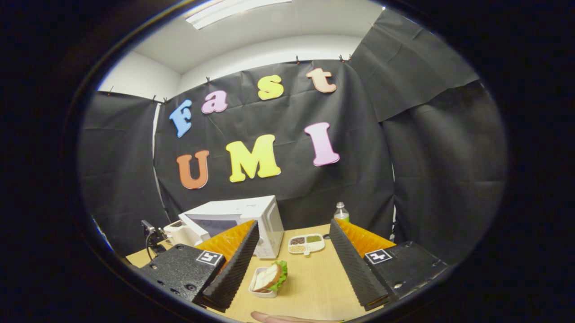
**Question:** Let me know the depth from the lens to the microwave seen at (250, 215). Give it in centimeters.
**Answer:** ~46.4 centimeters

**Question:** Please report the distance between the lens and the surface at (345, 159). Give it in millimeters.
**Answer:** ~831 millimeters

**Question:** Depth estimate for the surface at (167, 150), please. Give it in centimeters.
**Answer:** ~83.1 centimeters

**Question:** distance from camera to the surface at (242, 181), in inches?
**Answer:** ~34.8 inches

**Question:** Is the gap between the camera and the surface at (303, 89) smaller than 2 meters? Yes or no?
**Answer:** Yes

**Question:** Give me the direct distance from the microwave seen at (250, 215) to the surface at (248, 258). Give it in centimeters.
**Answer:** ~40.1 centimeters

